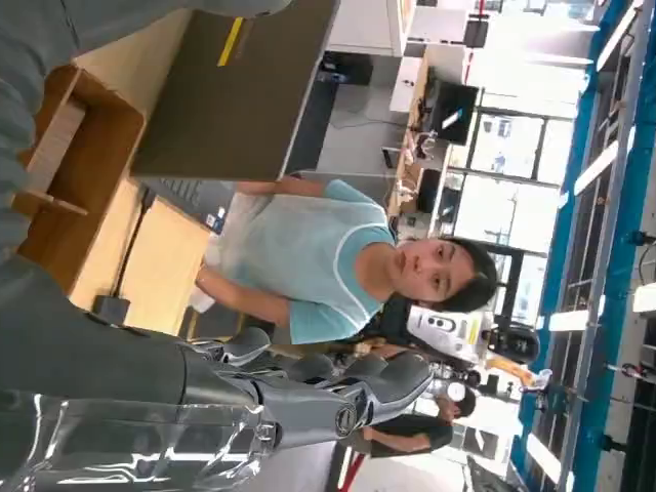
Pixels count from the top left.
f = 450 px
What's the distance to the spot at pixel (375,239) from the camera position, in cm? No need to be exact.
Its depth is about 108 centimeters.

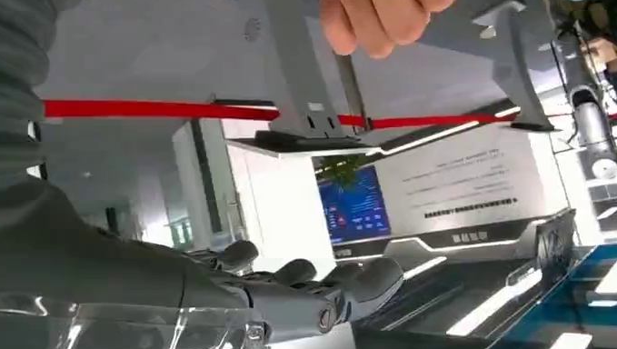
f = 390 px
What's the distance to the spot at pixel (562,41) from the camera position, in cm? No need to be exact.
Its depth is about 144 centimeters.

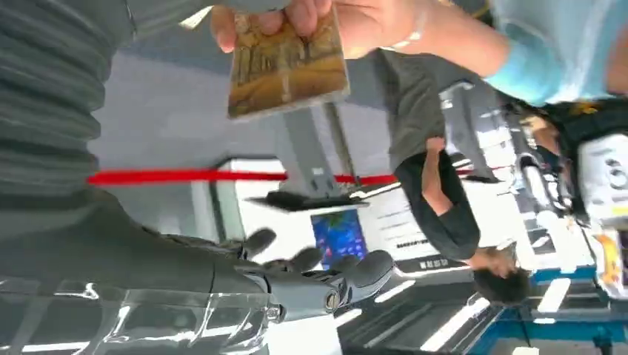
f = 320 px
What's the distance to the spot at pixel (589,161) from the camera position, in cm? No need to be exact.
Its depth is about 122 centimeters.

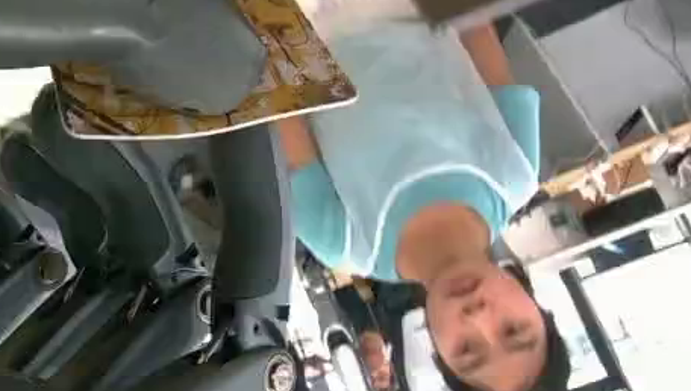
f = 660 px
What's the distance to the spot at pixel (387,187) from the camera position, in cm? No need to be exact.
Its depth is about 95 centimeters.

